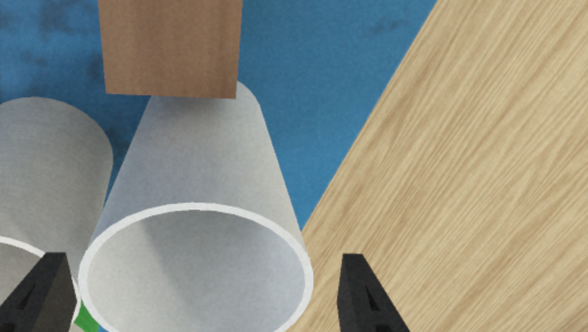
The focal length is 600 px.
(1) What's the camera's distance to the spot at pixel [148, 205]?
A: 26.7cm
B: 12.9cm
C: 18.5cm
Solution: C
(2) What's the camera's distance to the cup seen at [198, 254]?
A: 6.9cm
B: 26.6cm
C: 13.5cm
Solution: B
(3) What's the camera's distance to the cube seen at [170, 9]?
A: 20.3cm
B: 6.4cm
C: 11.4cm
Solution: A
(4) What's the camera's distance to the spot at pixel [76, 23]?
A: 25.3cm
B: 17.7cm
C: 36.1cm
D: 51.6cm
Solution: A
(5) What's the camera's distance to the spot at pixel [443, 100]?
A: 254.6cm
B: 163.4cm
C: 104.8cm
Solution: C
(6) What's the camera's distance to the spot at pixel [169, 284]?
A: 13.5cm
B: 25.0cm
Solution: B
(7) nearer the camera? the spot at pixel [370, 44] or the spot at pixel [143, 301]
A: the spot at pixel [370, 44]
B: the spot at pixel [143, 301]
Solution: B
